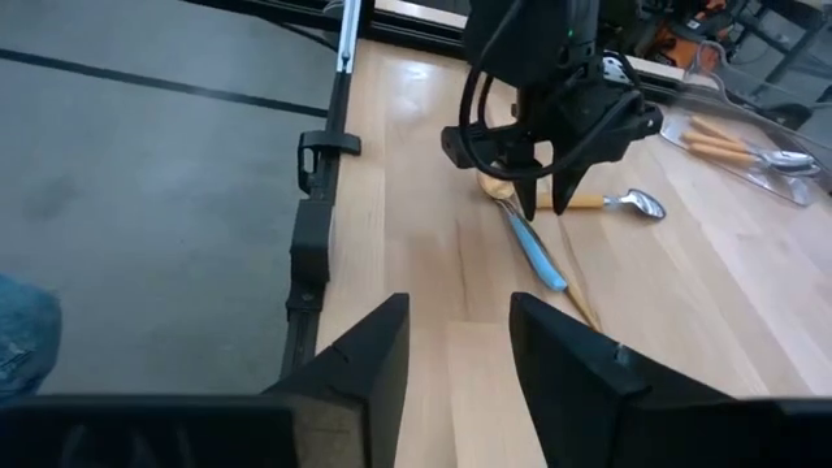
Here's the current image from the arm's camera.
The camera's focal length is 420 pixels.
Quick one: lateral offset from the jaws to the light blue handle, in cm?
right: 10.2
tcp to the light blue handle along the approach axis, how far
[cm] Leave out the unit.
23.0
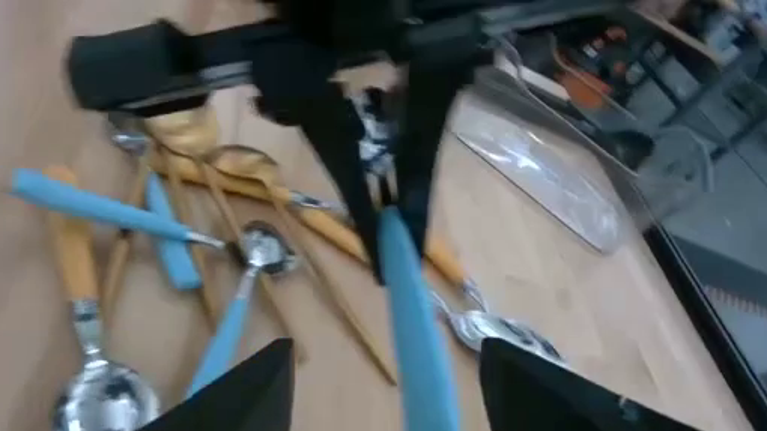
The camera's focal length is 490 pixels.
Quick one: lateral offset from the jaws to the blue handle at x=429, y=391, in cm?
right: 1.4
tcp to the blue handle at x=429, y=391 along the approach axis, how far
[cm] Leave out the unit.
1.8
